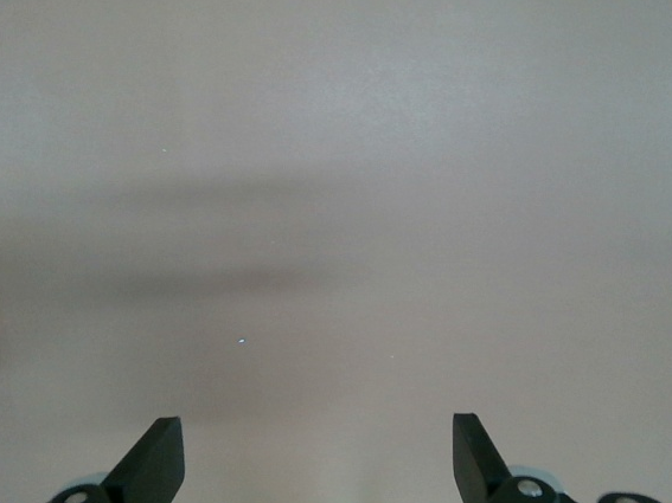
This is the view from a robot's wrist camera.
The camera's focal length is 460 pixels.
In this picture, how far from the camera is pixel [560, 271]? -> 57.6 centimeters
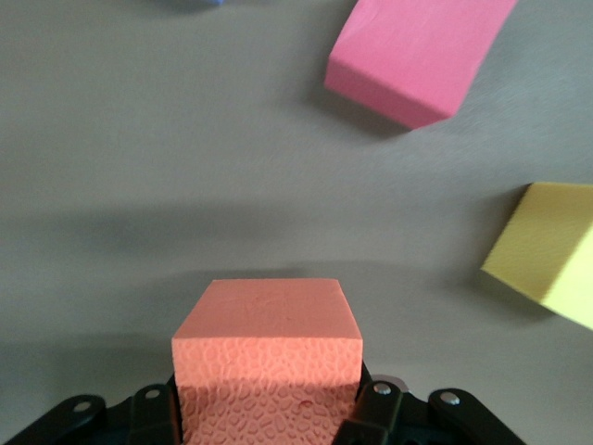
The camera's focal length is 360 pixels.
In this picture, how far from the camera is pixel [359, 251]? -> 22.1 centimeters
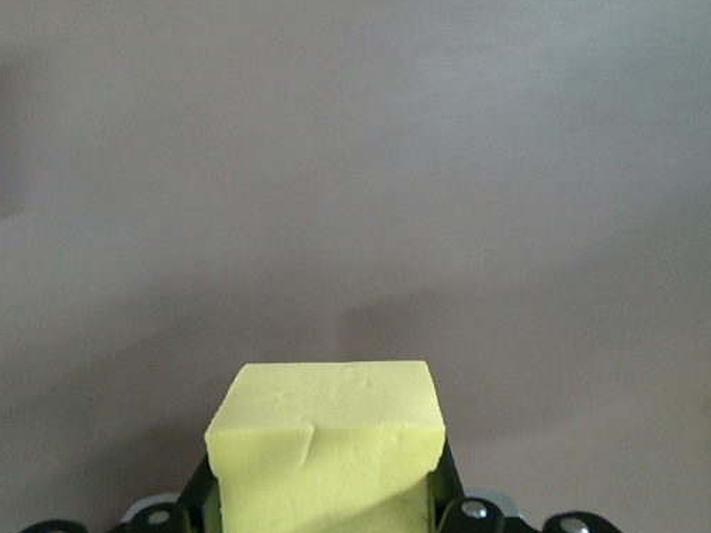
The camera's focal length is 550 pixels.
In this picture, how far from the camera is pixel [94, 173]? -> 23.1 centimeters
